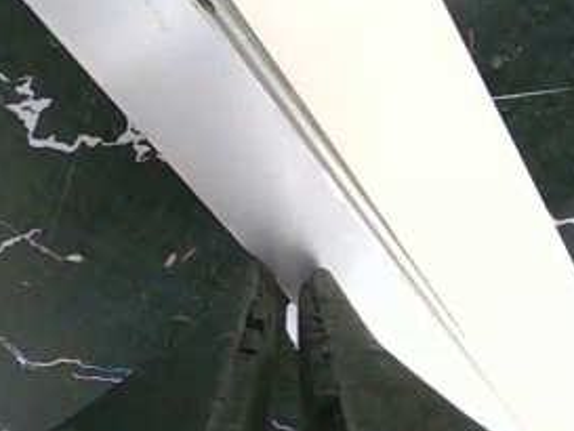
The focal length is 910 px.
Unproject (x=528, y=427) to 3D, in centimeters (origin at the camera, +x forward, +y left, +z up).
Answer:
(19.9, -5.3, -4.6)

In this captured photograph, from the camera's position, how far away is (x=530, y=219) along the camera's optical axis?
167mm

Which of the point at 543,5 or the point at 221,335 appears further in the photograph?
the point at 543,5

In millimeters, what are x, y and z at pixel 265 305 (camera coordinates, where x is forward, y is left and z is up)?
(144, 3, -14)

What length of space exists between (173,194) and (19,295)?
3.5cm

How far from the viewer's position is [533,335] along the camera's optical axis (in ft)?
0.602

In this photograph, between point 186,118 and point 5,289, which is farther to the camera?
point 5,289

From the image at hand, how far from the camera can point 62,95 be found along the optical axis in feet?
0.485

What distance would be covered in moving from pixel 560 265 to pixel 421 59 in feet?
0.192

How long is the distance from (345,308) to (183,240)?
2.25 inches

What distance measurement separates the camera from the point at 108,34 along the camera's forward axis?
116 mm

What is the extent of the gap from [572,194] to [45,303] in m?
0.108

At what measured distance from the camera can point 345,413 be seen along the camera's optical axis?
0.086 meters

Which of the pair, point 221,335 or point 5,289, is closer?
point 221,335

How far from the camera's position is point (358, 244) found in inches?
5.83

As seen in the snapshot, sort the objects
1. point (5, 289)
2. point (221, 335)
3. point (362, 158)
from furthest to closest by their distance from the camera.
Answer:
point (5, 289) → point (362, 158) → point (221, 335)

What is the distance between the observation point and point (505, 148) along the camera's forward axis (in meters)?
0.156

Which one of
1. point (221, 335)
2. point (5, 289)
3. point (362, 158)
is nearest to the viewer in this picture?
point (221, 335)

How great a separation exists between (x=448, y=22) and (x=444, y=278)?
4.8 centimetres

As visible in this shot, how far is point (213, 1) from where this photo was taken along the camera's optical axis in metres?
0.121

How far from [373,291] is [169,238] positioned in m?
0.041

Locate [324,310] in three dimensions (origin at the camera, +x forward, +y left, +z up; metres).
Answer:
(0.119, -0.005, -0.012)

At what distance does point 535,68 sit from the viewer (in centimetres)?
16.6
